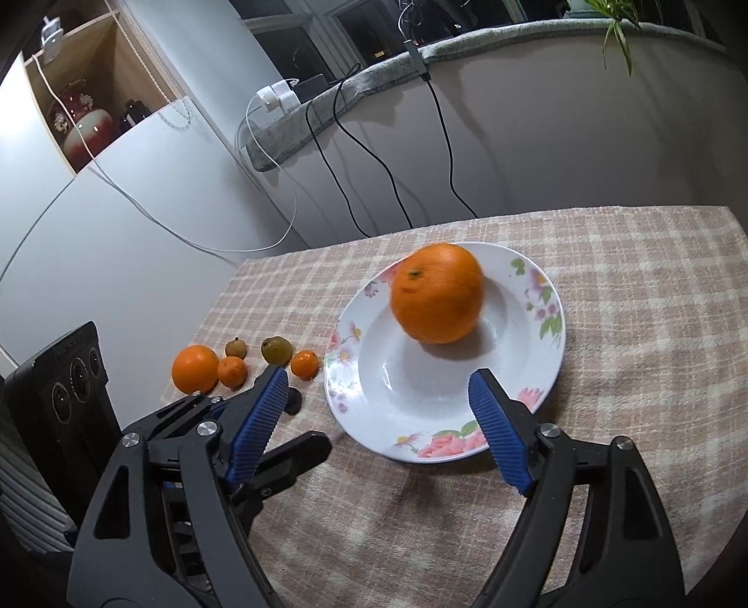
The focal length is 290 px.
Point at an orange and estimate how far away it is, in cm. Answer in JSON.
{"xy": [437, 285], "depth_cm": 16.4}
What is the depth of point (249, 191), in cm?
58.8
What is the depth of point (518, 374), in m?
0.16
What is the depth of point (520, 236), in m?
0.25
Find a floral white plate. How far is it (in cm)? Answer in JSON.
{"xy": [396, 391], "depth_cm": 20.6}
